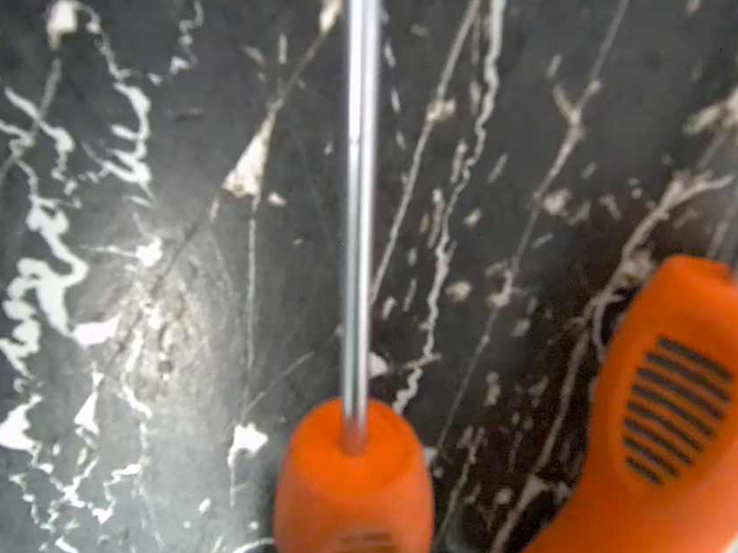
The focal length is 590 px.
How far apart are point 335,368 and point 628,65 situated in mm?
54

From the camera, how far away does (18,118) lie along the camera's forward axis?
0.072m

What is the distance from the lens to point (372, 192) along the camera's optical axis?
7.5 centimetres

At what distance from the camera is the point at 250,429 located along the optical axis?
93 mm

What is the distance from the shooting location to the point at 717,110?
0.073 meters

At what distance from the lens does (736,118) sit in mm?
73

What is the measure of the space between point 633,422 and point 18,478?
0.094m

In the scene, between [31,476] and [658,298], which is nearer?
[658,298]

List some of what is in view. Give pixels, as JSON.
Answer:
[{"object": "screwdriver", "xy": [360, 539]}]

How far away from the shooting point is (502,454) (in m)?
0.096

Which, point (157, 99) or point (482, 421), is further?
point (482, 421)

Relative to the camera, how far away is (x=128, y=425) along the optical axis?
0.093m

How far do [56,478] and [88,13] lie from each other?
6.9 centimetres

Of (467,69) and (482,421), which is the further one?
(482,421)

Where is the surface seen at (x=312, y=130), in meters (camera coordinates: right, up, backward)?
(-0.007, 0.017, -0.073)

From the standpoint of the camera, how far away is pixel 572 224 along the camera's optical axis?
79 mm

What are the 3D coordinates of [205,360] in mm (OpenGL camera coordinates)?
(-24, -11, -88)

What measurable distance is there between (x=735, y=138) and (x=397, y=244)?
0.044 m
